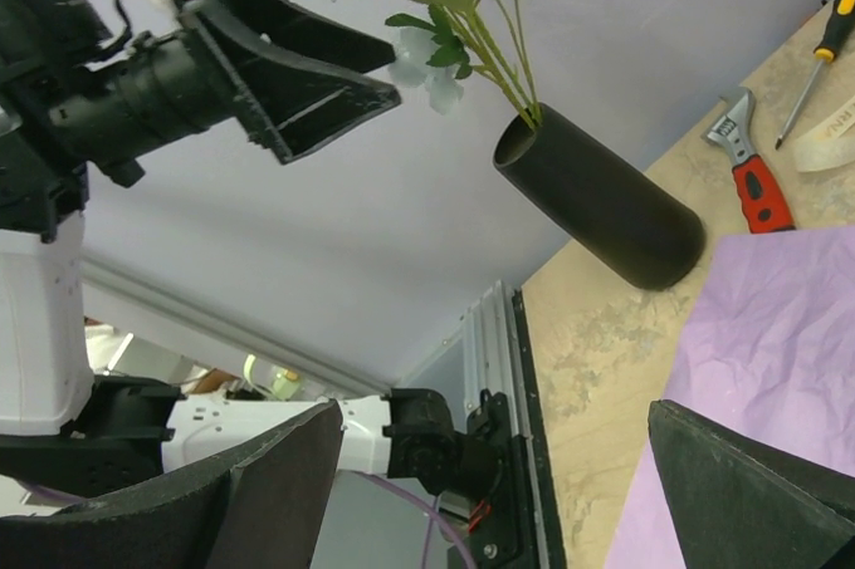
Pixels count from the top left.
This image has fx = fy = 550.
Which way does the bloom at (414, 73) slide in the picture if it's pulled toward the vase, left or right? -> right
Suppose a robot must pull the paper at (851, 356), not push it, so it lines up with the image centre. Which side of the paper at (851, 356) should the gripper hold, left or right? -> left
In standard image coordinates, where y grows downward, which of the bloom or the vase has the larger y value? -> the vase
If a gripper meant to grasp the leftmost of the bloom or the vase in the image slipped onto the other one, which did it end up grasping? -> the vase
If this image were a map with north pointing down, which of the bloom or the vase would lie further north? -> the vase
